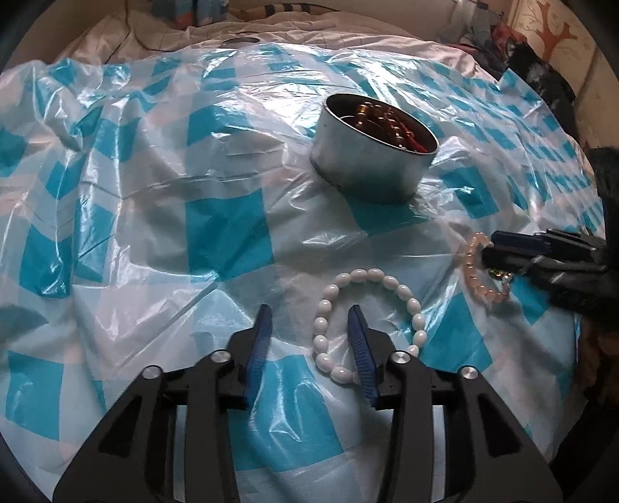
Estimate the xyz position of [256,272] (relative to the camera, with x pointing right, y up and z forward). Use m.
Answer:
(-0.029, -0.011, 0.133)

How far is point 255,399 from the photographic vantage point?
0.251 ft

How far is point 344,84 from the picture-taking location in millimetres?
284

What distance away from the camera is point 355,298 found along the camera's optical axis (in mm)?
130

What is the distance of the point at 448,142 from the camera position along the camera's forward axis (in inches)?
8.41

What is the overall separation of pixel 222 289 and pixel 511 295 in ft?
0.68

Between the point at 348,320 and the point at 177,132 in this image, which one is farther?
the point at 177,132

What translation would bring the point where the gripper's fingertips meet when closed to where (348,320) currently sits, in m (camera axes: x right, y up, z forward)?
(0.021, 0.000, -0.013)

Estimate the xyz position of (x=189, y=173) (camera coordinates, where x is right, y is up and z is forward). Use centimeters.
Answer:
(-8.1, 5.4, 14.4)

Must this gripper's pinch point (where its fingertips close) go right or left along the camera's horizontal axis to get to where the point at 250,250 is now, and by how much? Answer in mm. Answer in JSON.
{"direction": "left", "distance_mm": 33}

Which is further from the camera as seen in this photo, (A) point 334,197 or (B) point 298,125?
(B) point 298,125

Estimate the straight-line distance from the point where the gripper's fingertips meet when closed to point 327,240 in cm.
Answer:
4.5

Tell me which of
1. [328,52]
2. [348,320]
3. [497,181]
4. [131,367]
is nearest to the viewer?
[131,367]

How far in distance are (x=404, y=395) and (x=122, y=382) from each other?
0.371ft

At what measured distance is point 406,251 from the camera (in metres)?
0.14

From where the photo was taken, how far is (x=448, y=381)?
0.215ft

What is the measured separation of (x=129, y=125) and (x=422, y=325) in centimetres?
27.9

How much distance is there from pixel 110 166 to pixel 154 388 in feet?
0.56

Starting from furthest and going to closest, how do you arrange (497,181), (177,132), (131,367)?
(497,181) > (177,132) > (131,367)

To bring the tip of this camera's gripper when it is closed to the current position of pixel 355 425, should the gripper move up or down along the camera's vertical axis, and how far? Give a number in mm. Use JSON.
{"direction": "down", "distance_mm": 36}

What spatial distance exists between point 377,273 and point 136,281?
13.9cm

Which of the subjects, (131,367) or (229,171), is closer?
(131,367)

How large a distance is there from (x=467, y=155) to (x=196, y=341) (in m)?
0.29

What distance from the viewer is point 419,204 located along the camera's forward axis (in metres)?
0.17

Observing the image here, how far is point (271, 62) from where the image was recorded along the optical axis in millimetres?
318

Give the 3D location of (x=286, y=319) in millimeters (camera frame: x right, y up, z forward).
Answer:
(-11, -34, 120)

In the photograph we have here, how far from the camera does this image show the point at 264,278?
0.13m
